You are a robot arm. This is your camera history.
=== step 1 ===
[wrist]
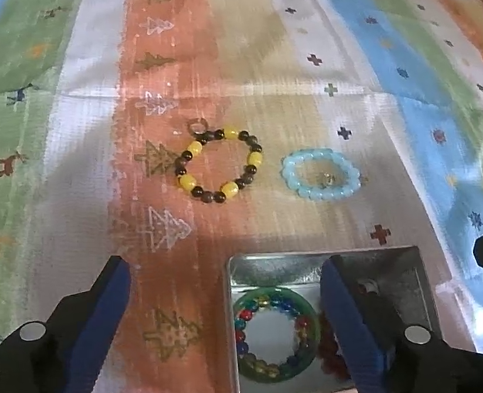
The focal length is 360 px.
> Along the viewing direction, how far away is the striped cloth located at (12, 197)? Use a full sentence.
From the look of it, the striped cloth located at (12, 197) is 25.8 cm from the camera.
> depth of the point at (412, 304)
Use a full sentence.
The range from the camera to the point at (412, 304) is 23.3 cm.
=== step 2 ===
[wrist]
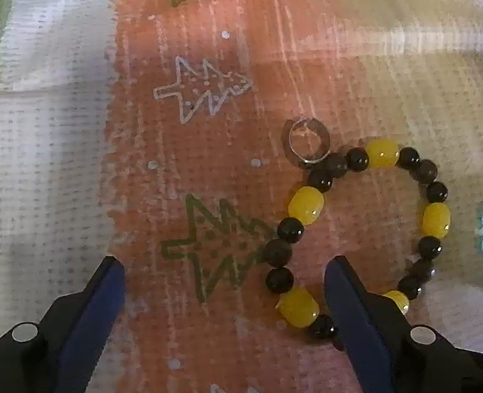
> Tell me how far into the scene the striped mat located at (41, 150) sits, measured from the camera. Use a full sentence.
The picture puts the striped mat located at (41, 150) at a depth of 13.3 cm.
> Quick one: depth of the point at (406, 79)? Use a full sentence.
The distance from the camera to the point at (406, 79) is 15.1 cm.
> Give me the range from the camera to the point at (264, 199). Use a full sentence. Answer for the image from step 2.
The camera is separated from the point at (264, 199) by 13.5 cm.
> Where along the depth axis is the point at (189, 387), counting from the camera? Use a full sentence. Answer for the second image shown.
Relative to the camera, the point at (189, 387) sits at a depth of 11.0 cm.
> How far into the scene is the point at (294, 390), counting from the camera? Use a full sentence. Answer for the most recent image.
Measured from the camera, the point at (294, 390) is 11.3 cm away.
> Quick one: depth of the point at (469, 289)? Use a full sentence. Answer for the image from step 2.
The point at (469, 289) sits 12.7 cm from the camera.
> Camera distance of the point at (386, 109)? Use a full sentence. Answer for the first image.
Along the camera's viewing axis, the point at (386, 109) is 38.8 cm out.
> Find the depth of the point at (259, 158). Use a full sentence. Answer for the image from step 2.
The z-distance from the camera to the point at (259, 158) is 13.9 cm.
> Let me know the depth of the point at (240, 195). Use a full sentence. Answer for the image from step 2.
The camera sees the point at (240, 195) at a depth of 13.4 cm.
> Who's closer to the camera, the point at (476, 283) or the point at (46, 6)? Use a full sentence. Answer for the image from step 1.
Depth-wise, of the point at (476, 283) and the point at (46, 6), the nearer is the point at (476, 283).
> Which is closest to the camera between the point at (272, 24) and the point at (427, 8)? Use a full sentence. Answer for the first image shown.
Between the point at (272, 24) and the point at (427, 8), the one that comes first in depth is the point at (272, 24).
